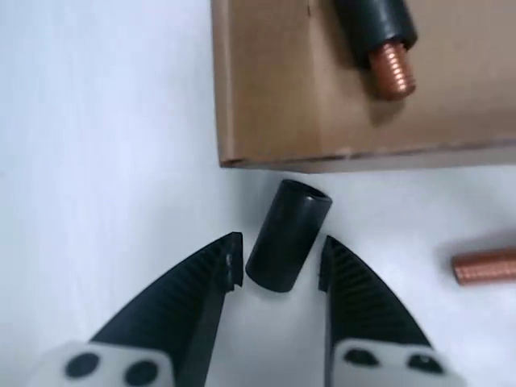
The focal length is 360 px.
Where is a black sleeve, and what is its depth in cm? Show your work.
Position in the image: (287, 234)
Opposite edges: (262, 225), (311, 248)
Size in the image = √((311 − 262)² + (248 − 225)²) = 54 px
True size ≈ 1.8 cm
Depth = focal length × true size ÷ size in the image = 360 × 1.8 ÷ 54 = 12.0 cm
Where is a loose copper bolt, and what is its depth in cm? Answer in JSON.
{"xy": [484, 266], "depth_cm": 9.5}
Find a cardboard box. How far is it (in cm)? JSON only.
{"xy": [266, 89], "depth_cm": 9.0}
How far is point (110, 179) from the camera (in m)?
0.183
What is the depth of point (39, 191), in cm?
21.6
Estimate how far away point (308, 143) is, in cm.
11.1
